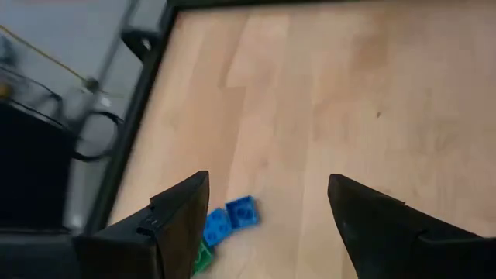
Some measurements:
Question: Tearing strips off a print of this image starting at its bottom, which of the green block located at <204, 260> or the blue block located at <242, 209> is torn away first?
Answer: the green block

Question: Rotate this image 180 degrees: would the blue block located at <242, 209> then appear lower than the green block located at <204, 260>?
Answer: yes

